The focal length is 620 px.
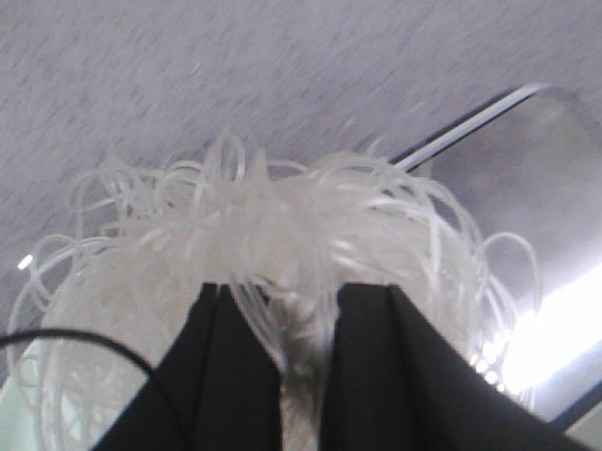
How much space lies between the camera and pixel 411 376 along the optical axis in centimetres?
8.9

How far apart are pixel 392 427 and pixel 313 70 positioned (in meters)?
0.32

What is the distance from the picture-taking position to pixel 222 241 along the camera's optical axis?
0.456 ft

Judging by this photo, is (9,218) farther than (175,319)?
Yes

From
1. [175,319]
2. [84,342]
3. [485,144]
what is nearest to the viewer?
[175,319]

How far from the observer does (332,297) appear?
0.370 ft

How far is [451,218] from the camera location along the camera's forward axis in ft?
1.09

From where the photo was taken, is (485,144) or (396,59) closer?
(485,144)

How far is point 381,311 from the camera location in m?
0.11

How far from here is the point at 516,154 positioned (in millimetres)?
345

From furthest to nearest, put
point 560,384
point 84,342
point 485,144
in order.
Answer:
point 485,144 > point 560,384 > point 84,342

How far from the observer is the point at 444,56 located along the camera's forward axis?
1.308 feet

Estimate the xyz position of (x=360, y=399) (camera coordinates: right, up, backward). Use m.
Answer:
(0.008, -0.024, -0.088)

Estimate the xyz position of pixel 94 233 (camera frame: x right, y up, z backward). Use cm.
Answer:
(-11.0, -0.4, -33.6)

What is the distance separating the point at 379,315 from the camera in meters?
0.11

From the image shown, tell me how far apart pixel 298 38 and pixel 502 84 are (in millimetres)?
135

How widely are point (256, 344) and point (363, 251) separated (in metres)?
0.07

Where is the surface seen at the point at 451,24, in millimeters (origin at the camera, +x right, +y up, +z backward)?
(99, 132, -406)

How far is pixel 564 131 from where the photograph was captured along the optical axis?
353 mm

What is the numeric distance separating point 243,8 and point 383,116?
0.11 m

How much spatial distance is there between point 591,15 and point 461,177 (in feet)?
0.61

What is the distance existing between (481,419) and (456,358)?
15mm

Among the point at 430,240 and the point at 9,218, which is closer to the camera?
the point at 430,240
